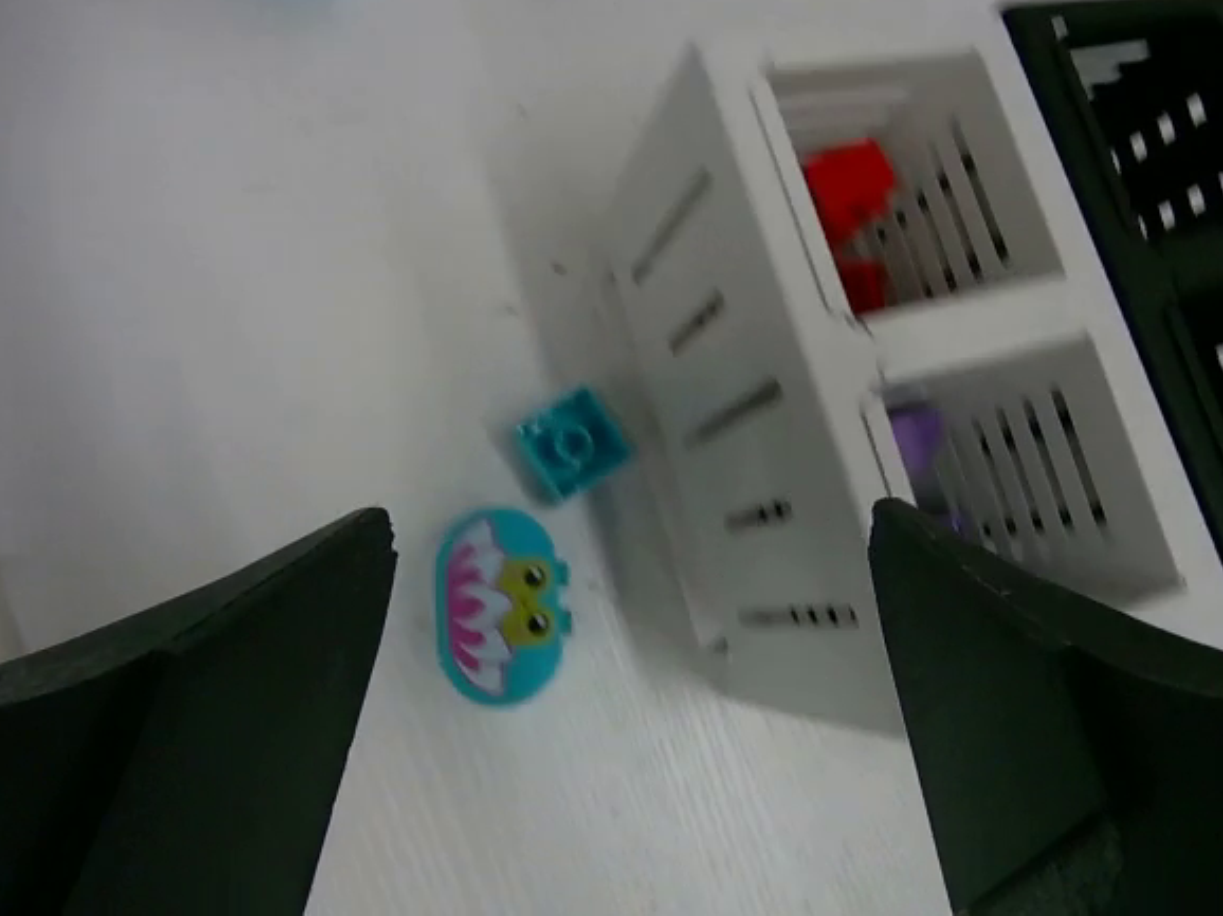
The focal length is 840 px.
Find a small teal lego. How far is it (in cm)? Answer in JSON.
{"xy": [574, 441], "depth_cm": 29.9}
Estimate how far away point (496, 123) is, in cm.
33.8
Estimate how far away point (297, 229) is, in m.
0.305
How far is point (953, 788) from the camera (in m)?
0.107
